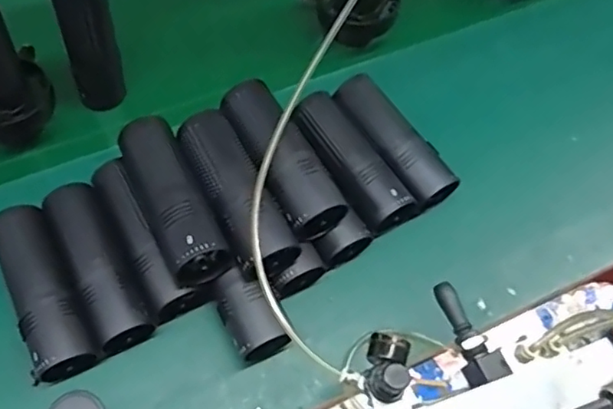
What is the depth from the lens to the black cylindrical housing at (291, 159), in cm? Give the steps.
Opposite edges: (240, 83), (329, 231)
Actual span across the line of sight ≈ 16.5 cm
Span in pixels = √((329 − 240)² + (231 − 83)²) = 173 px
Focal length ≈ 560 px
Depth = focal length × actual span / span in pixels = 560 × 16.5 / 173 = 53.4 cm
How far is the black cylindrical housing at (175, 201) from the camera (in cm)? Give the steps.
Opposite edges: (135, 120), (210, 281)
Actual span across the line of sight ≈ 16.2 cm
Span in pixels = √((210 − 135)² + (281 − 120)²) = 178 px
Depth = focal length × actual span / span in pixels = 560 × 16.2 / 178 = 51.0 cm
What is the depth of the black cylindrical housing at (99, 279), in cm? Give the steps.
Opposite edges: (59, 187), (132, 346)
Actual span across the line of sight ≈ 16.9 cm
Span in pixels = √((132 − 59)² + (346 − 187)²) = 175 px
Depth = focal length × actual span / span in pixels = 560 × 16.9 / 175 = 54.1 cm
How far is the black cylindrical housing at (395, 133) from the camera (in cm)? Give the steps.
Opposite edges: (347, 80), (444, 199)
Actual span across the line of sight ≈ 17.1 cm
Span in pixels = √((444 − 347)² + (199 − 80)²) = 154 px
Depth = focal length × actual span / span in pixels = 560 × 17.1 / 154 = 62.2 cm
